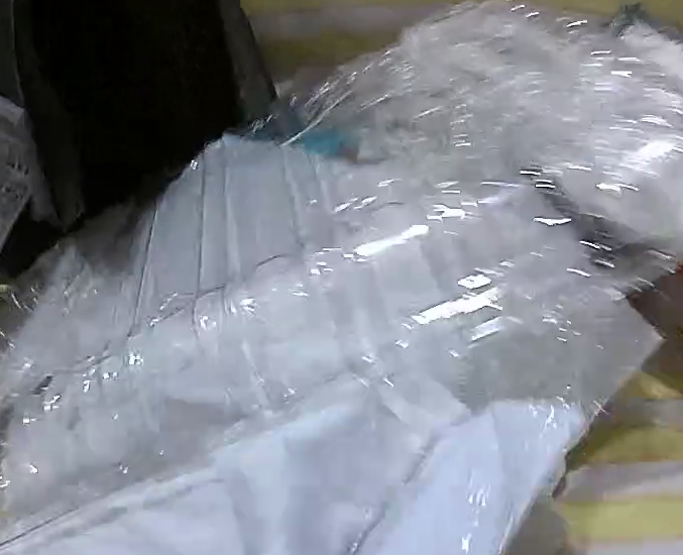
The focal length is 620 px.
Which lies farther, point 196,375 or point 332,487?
point 196,375

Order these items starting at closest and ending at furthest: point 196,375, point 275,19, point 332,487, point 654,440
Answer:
1. point 332,487
2. point 196,375
3. point 654,440
4. point 275,19

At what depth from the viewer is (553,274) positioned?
127mm

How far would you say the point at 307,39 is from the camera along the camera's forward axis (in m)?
0.224

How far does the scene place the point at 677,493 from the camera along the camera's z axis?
14.1cm

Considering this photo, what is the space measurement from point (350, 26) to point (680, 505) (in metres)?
0.190

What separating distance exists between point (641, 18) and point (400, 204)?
14.9 cm

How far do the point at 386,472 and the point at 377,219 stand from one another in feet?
0.198

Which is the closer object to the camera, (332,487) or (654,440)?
(332,487)

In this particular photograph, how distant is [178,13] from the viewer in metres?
0.176

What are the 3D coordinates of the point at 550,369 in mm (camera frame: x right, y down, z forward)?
(41, 16, 115)

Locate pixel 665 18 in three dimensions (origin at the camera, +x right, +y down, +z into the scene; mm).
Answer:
(125, -110, 207)

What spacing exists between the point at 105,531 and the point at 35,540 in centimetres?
2.3

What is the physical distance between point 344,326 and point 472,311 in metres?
0.026

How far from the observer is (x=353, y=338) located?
12.4 cm

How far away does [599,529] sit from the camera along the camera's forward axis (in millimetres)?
135

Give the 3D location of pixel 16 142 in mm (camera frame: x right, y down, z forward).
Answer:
(-104, -50, 183)

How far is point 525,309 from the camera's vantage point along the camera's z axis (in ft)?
0.400

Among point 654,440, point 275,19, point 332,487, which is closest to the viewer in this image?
point 332,487

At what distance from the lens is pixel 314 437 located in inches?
4.39

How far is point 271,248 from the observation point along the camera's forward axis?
0.146 m

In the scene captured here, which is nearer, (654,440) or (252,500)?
(252,500)

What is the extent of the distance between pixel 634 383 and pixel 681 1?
0.153m
